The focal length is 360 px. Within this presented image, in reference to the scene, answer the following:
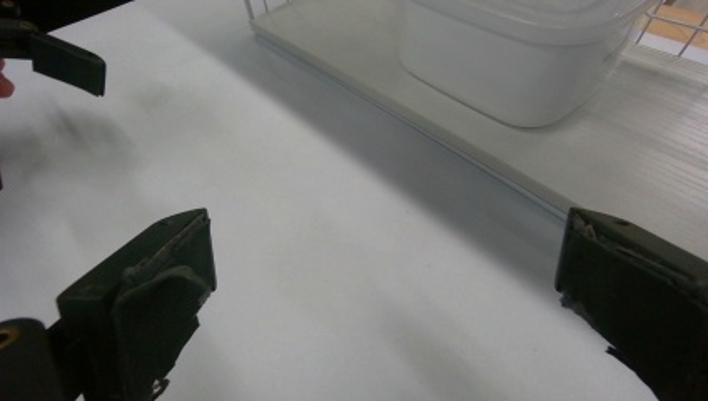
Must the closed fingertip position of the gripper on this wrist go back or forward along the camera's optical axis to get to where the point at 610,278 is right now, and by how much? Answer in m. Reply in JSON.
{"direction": "back", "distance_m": 0.037}

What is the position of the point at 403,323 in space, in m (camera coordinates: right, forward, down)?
(0.023, 0.164, 0.056)

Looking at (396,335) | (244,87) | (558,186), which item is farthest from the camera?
(244,87)

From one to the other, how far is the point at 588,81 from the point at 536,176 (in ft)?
0.180

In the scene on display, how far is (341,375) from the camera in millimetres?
154

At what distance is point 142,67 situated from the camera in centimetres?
31.0

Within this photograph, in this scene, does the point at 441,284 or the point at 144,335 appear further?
the point at 441,284

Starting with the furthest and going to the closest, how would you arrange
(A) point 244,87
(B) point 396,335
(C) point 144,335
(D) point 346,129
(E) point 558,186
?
(A) point 244,87, (D) point 346,129, (E) point 558,186, (B) point 396,335, (C) point 144,335

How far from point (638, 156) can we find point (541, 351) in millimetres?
118

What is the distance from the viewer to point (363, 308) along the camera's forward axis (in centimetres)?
17.0

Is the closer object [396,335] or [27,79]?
[396,335]

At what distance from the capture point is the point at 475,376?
0.149 metres

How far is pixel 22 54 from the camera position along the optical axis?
211 mm

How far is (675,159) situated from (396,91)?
0.512ft

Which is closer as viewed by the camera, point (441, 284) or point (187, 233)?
point (187, 233)

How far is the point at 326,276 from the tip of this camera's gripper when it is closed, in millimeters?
79

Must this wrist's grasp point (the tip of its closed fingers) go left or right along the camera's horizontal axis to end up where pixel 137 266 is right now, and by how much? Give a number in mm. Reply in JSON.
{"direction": "left", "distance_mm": 48}

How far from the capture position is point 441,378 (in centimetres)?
15.0

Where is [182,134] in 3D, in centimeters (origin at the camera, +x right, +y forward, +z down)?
(-12.0, 25.4, -4.6)

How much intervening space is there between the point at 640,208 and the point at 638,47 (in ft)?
0.464

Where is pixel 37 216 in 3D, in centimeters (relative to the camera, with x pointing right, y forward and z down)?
(-19.3, 22.0, 1.0)

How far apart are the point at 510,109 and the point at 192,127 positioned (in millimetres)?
209

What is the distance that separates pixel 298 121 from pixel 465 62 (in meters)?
0.115

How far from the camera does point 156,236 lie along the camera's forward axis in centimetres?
7.6

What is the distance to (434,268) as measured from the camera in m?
0.179

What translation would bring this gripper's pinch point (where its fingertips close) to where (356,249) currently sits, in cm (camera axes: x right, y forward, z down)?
(-0.7, 7.6, 1.9)

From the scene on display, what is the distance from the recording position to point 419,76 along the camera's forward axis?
0.237 m
